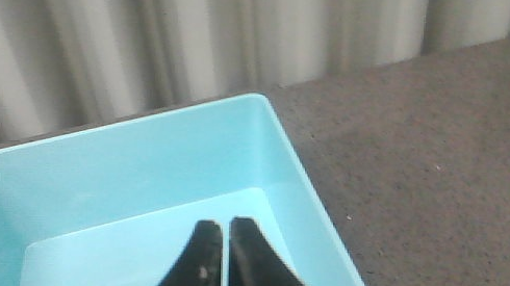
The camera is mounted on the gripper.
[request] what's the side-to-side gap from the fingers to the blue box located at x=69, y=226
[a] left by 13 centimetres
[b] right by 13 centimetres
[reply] a
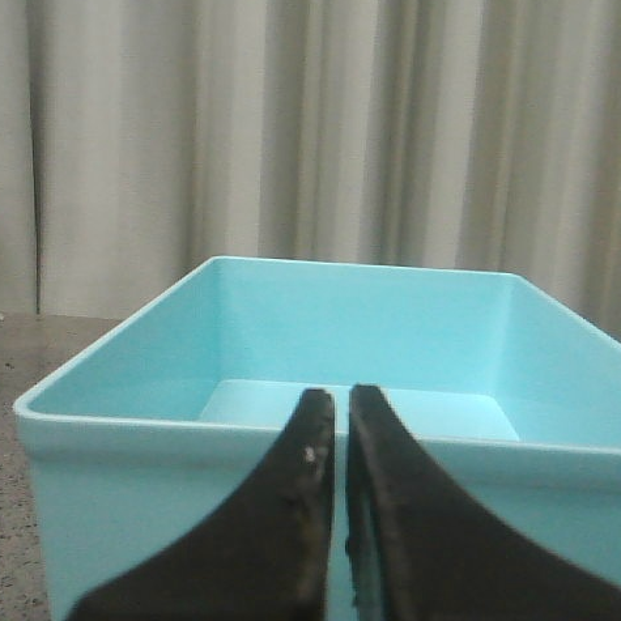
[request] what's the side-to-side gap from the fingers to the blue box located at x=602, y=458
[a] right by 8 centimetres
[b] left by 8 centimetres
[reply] a
